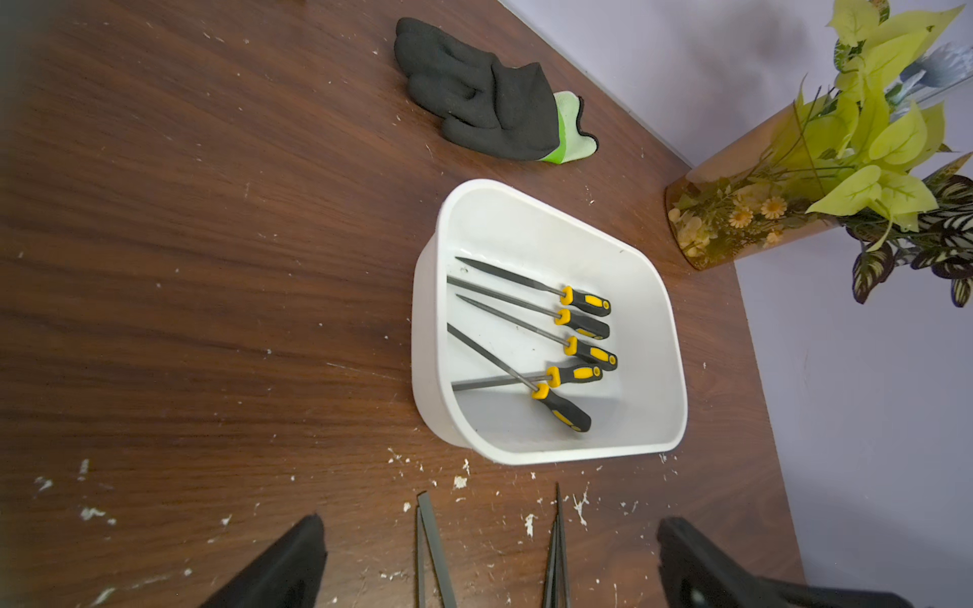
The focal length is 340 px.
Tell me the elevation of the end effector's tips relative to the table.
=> about 12.8 cm
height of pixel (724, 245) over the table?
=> about 5.5 cm
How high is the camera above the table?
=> about 21.4 cm
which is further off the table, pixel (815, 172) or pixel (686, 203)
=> pixel (815, 172)
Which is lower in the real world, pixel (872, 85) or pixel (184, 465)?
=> pixel (184, 465)
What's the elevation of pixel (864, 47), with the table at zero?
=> about 22.8 cm
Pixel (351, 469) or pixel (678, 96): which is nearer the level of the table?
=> pixel (351, 469)
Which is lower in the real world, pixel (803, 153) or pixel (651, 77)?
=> pixel (651, 77)
